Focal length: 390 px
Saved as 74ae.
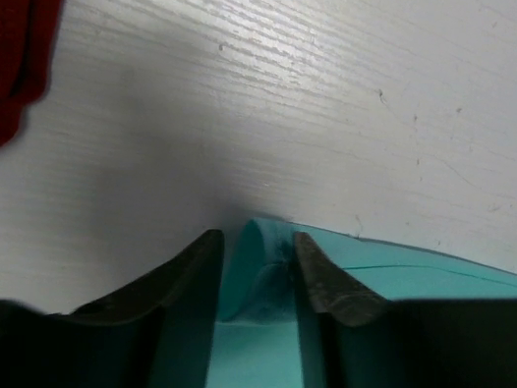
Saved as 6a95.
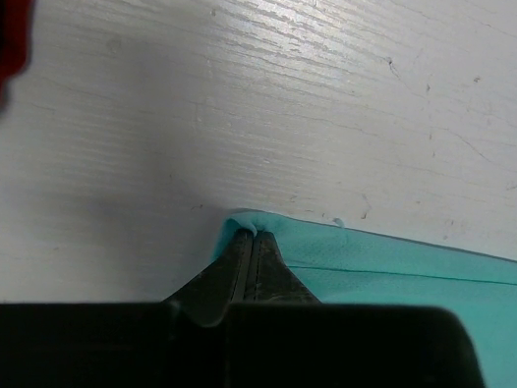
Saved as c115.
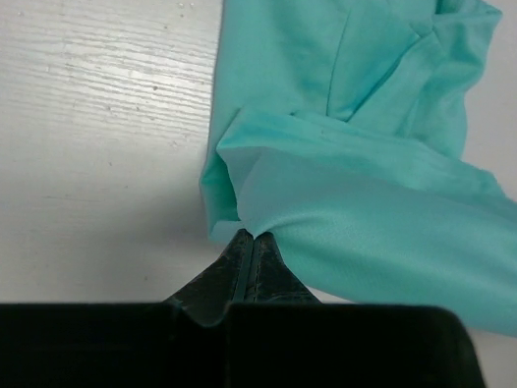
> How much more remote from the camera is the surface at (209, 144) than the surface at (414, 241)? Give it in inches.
4.4 inches.
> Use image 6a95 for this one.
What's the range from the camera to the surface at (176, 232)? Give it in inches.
5.8 inches.
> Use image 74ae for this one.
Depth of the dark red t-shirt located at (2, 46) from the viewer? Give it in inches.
4.2 inches.
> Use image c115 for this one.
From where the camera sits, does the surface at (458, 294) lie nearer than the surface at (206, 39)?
Yes.
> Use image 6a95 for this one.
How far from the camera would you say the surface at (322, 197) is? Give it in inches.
5.9 inches.
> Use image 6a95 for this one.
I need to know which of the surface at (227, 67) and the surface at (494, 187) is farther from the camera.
The surface at (494, 187).
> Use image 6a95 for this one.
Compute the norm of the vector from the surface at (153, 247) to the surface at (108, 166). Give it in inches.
1.4 inches.
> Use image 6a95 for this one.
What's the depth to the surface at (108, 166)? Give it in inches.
5.2 inches.
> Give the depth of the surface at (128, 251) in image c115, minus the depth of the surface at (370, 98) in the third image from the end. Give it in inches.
5.3 inches.
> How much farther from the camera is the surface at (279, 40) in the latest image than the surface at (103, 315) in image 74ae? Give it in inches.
8.4 inches.
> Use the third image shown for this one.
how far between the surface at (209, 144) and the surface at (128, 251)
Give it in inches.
3.8 inches.
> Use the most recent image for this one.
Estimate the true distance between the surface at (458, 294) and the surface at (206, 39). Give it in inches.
9.1 inches.
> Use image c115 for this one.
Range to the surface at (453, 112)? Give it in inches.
13.1 inches.
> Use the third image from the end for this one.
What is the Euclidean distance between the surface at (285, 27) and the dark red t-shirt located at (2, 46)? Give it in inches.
3.3 inches.
